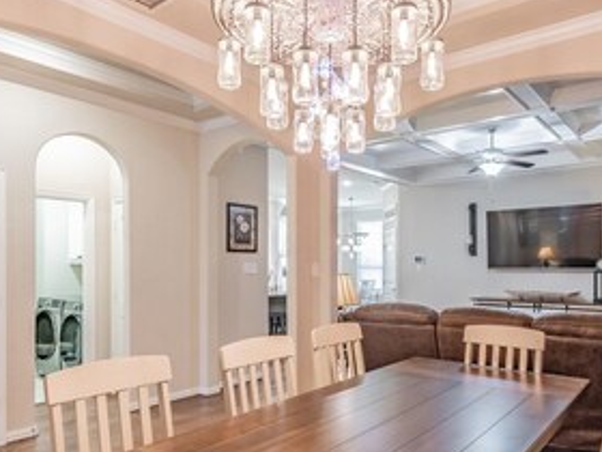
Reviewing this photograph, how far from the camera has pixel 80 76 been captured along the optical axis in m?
4.16

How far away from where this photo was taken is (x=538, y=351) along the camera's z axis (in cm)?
255

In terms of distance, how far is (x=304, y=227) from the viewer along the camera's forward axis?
418cm

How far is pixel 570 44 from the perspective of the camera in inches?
123

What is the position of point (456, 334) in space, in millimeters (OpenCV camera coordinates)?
(1062, 752, 3618)

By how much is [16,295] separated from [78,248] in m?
2.52

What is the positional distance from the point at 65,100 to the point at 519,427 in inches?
158

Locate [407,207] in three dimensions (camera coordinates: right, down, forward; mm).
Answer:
(1819, -261, 9269)

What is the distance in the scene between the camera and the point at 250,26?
2074 mm

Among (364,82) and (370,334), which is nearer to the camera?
(364,82)

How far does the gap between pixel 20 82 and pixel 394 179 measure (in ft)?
18.5

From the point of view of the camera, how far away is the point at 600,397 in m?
3.20

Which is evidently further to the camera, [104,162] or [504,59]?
[104,162]

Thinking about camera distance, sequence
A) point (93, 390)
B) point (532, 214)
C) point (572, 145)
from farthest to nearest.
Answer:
point (532, 214) > point (572, 145) > point (93, 390)

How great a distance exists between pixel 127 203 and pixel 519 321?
329 cm

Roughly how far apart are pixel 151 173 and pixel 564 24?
134 inches

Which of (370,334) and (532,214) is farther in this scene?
(532,214)

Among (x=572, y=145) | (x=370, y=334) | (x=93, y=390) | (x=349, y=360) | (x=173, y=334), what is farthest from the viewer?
(x=572, y=145)

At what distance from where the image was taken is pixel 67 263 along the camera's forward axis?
257 inches

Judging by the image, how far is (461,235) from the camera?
28.4 ft

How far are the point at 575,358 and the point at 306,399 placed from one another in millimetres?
2026

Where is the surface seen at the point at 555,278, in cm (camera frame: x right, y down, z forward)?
(373, 80, 782)

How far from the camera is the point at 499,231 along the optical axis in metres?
8.15
